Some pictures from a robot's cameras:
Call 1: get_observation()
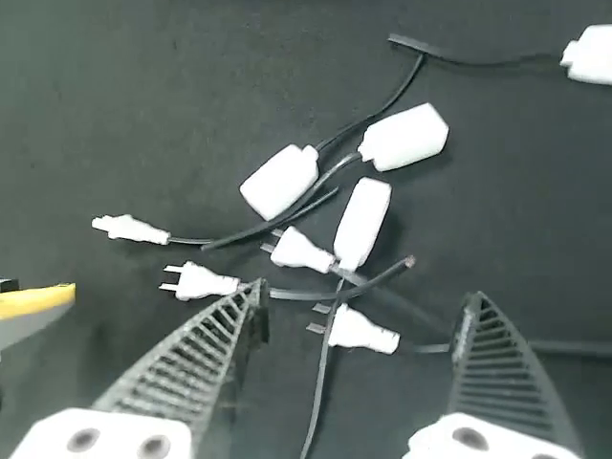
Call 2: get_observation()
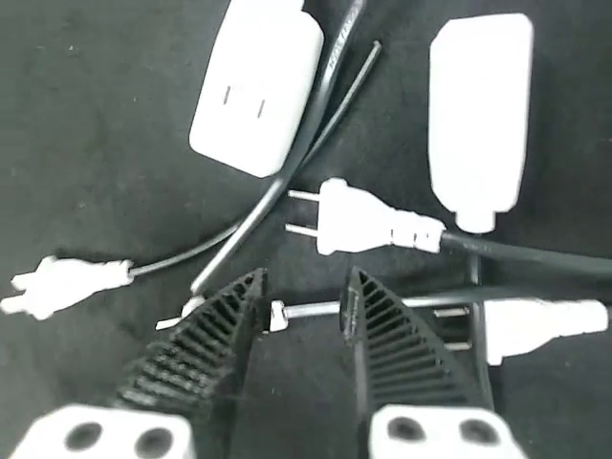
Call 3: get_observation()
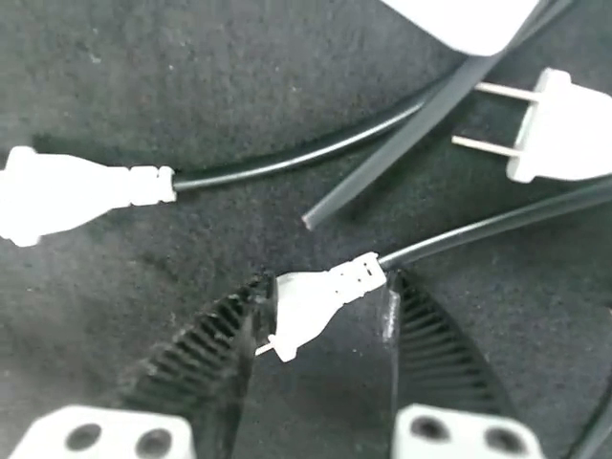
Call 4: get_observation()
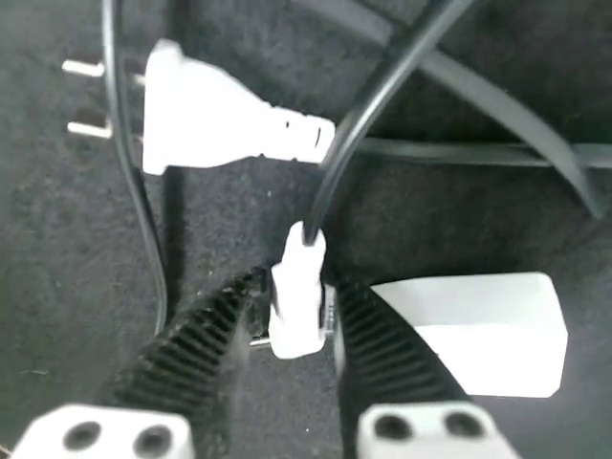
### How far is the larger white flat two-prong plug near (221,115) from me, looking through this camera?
Measured from the camera, the larger white flat two-prong plug near (221,115) is 0.086 m away.

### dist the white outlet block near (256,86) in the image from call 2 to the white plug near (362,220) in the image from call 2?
The white outlet block near (256,86) in the image from call 2 and the white plug near (362,220) in the image from call 2 sit about 0.052 m from each other.

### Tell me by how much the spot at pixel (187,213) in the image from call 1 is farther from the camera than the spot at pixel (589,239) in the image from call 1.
The extra depth of the spot at pixel (187,213) in the image from call 1 over the spot at pixel (589,239) in the image from call 1 is 0.054 m.

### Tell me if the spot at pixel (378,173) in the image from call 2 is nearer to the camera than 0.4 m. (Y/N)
Y

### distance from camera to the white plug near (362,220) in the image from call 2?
The camera is separated from the white plug near (362,220) in the image from call 2 by 0.135 m.

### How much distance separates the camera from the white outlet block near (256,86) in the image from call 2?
As far as I can tell, the white outlet block near (256,86) in the image from call 2 is 0.131 m from the camera.

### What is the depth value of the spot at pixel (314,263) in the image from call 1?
In camera coordinates, the spot at pixel (314,263) in the image from call 1 has a depth of 0.271 m.

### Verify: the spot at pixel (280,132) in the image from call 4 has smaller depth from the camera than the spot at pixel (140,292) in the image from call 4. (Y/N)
Y

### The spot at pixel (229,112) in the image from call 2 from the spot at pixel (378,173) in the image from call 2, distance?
The estimated distance from the spot at pixel (378,173) in the image from call 2 to the spot at pixel (229,112) in the image from call 2 is 0.053 m.

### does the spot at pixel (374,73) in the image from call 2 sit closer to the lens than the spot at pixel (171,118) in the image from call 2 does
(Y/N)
Y

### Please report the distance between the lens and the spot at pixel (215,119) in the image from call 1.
The z-distance from the camera to the spot at pixel (215,119) in the image from call 1 is 0.348 m.

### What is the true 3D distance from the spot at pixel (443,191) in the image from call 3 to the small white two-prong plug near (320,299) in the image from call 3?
As the crow flies, the spot at pixel (443,191) in the image from call 3 to the small white two-prong plug near (320,299) in the image from call 3 is 0.044 m.

